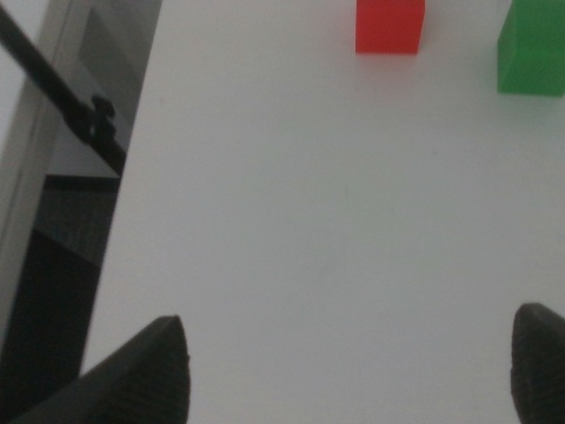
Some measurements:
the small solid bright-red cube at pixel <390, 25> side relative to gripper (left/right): right
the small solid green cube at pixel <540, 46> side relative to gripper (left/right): right
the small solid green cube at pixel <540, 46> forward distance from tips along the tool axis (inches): 11
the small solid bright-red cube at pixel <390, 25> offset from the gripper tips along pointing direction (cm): 33
